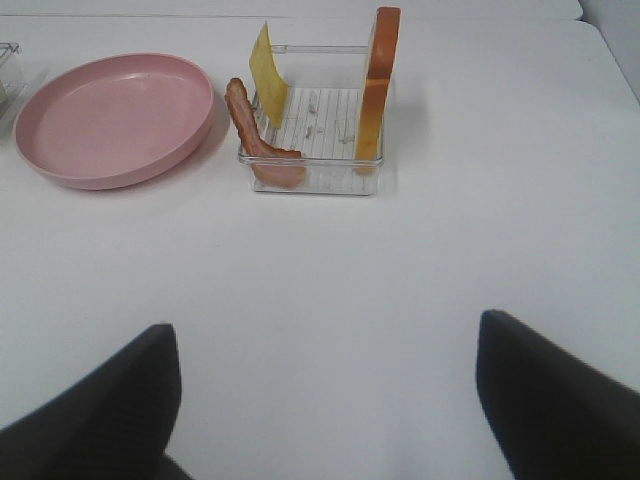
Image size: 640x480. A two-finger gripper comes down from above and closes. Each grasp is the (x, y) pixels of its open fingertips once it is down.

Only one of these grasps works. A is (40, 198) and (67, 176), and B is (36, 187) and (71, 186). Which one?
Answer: A

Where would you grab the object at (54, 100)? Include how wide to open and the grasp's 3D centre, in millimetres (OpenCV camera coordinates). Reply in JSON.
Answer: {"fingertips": [[159, 126], [237, 127]], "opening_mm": 84, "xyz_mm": [-131, -101, 540]}

